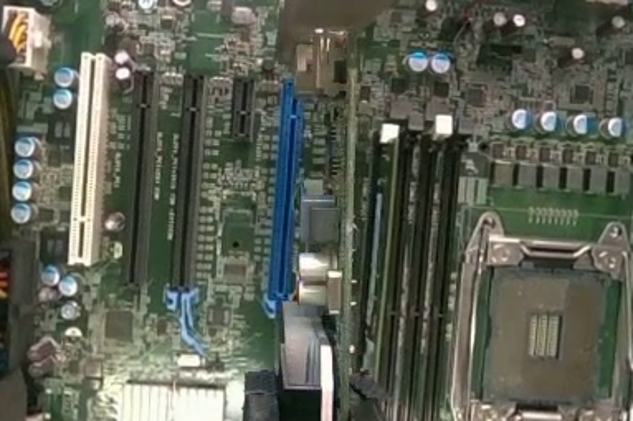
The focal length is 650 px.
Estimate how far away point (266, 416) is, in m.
0.13
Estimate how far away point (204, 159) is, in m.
0.28
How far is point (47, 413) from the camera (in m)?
0.28
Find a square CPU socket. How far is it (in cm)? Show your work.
Location: (547, 314)
Opposite edges: (544, 269), (544, 405)
Span in pixels = 405 - 269 = 136 px
Real span ~ 5.9 cm
Distance = focal length * real span / span in pixels = 650 * 5.9 / 136 = 28.2 cm
